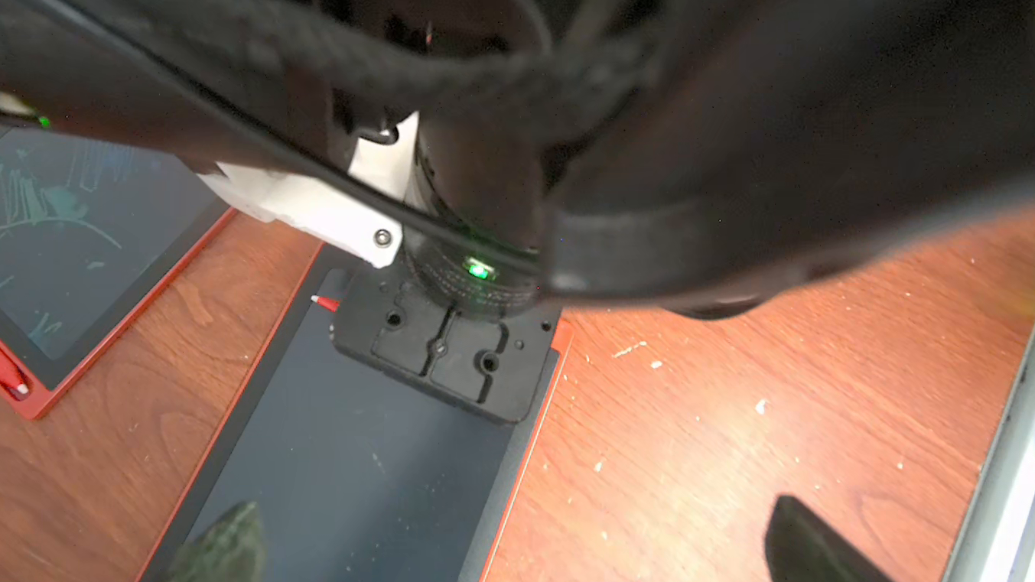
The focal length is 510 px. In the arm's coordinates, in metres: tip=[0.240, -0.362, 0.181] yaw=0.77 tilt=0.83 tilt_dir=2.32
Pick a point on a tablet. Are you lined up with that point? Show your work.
Tablet: pixel (34, 245)
Spot straight below the gripper: (516, 460)
Offset right in the image: about -0.253 m
Offset up in the image: about 0.099 m
Image right, in the arm's axes = (cos(yaw), sin(yaw)) = (cos(0.77), sin(0.77)) = (0.718, 0.696)
Image up, in the arm's axes = (-sin(yaw), cos(yaw)) = (-0.696, 0.718)
Move = offset right * image right + offset up * image up = -0.253 * (0.718, 0.696) + 0.099 * (-0.696, 0.718) = (-0.251, -0.105) m
Goal = tip + move = (0.240, -0.362) + (-0.251, -0.105) = (-0.011, -0.467) m
Distance to move = sqrt((-0.251)^2 + (-0.105)^2) = 0.272 m
Lined up (within 0.02 m)? 0.272 >= 0.02, so no
